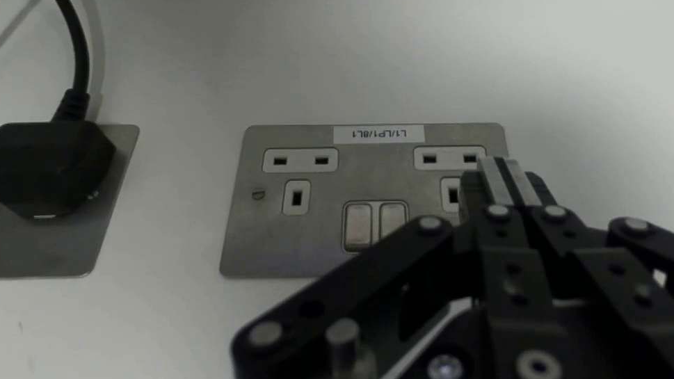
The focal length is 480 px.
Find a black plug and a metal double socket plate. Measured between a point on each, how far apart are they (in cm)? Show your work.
Black plug: pixel (46, 158), depth ≈ 22.7 cm
Metal double socket plate: pixel (337, 181), depth ≈ 25.1 cm
Gap across the image ≈ 13.6 cm
Depth gap = 25.1 - 22.7 = 2.4 cm
Distance = √(gap across the image² + depth gap²) = √(13.6² + 2.4²) = 13.8 cm
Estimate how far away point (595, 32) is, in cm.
31.7
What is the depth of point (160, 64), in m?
0.29
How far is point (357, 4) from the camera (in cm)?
32.7
